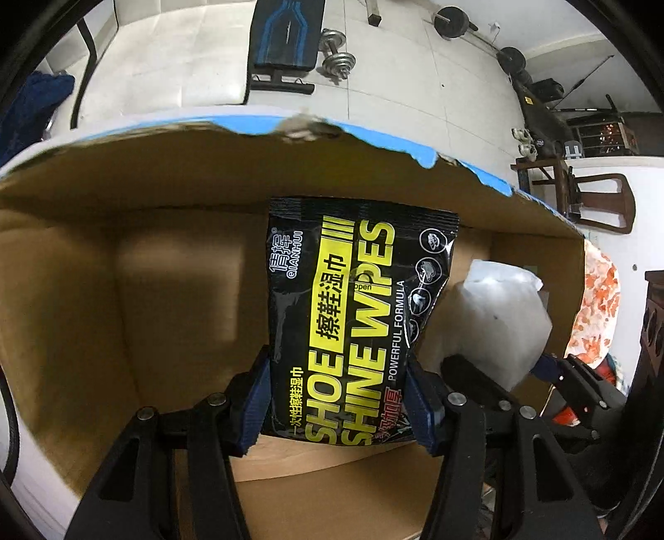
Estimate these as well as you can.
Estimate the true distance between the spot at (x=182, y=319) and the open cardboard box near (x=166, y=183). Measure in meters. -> Straight line: 0.094 m.
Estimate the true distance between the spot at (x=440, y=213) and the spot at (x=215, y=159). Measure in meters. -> Straight line: 0.087 m.
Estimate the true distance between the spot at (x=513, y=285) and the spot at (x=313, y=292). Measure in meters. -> Straight line: 0.129 m.
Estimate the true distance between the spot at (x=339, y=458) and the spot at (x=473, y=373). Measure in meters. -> Straight line: 0.170 m.
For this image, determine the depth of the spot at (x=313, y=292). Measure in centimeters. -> Estimated at 9.9 cm.
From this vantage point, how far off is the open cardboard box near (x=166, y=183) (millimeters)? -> About 78 mm.
